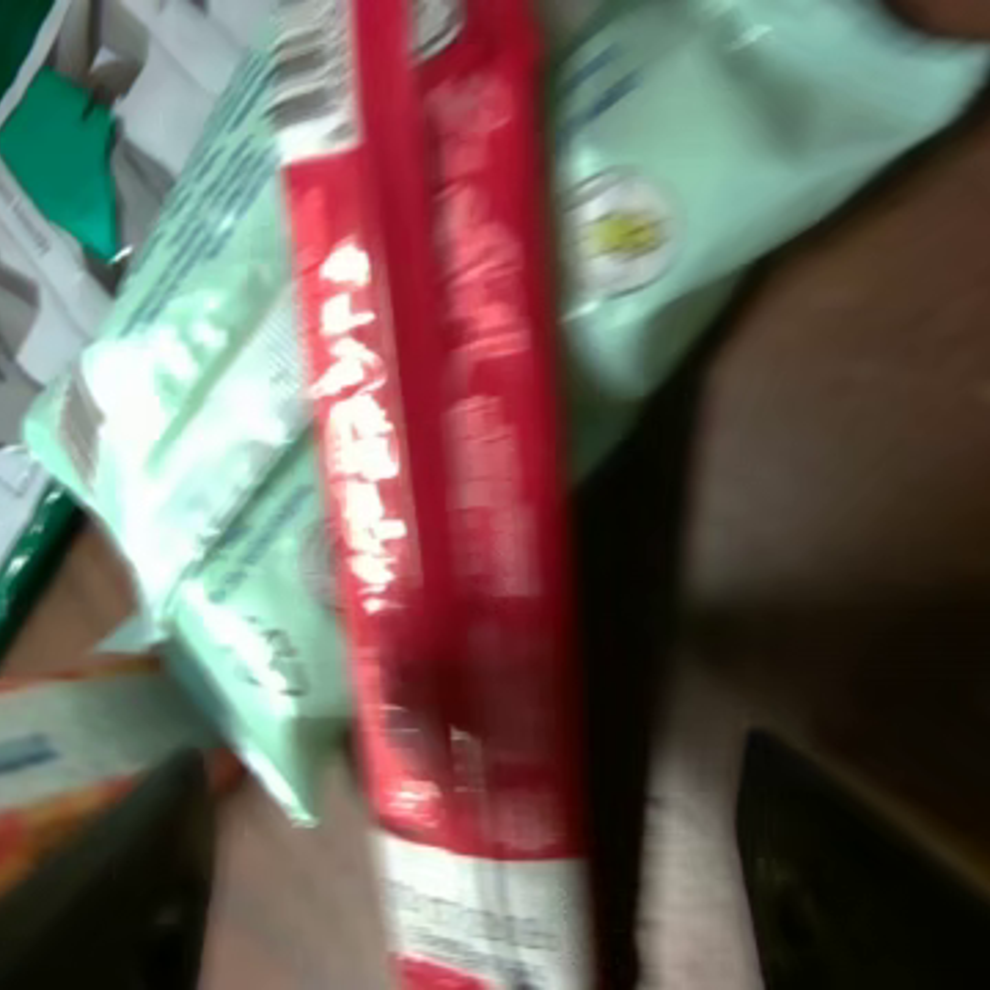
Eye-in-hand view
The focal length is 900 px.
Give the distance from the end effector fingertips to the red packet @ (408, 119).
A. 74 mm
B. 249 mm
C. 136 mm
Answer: A
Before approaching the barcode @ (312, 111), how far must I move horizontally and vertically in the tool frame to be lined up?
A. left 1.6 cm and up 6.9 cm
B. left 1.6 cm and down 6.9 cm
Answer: A
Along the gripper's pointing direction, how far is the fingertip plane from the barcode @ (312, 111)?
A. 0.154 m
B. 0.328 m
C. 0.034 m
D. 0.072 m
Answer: C
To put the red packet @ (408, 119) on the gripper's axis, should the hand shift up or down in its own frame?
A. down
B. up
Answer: B
